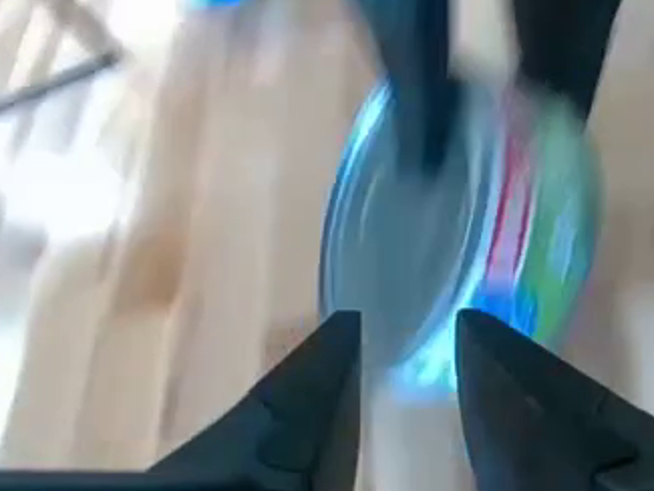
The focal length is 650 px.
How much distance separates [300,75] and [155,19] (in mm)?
143

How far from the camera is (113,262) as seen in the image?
12.24 inches

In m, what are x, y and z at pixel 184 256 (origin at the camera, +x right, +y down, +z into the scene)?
(-0.063, 0.005, 0.291)

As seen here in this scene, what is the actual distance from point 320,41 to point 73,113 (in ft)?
0.553

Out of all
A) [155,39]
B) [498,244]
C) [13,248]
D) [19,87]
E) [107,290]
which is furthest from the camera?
[19,87]

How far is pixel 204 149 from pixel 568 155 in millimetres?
211

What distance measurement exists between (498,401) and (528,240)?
0.064 meters

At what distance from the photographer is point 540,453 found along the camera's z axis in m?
0.070

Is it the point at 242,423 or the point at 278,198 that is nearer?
the point at 242,423

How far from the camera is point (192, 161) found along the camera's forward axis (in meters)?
0.321

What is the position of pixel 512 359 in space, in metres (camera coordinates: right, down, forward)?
(0.024, 0.015, 0.084)

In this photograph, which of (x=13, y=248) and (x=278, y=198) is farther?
(x=13, y=248)

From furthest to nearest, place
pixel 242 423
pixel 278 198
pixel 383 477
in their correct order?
pixel 278 198 > pixel 383 477 > pixel 242 423

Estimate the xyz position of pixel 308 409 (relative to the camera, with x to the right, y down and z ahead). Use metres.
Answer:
(-0.002, 0.017, 0.070)

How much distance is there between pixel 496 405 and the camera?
8.3 centimetres

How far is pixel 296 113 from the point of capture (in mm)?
302

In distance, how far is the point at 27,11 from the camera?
0.499 m

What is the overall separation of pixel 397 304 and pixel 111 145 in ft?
0.835

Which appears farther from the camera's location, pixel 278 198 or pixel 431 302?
pixel 278 198

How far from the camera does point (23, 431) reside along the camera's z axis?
0.936 feet

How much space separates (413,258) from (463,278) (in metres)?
0.017

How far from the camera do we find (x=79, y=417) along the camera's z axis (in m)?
0.274

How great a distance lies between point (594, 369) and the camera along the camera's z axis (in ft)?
0.613
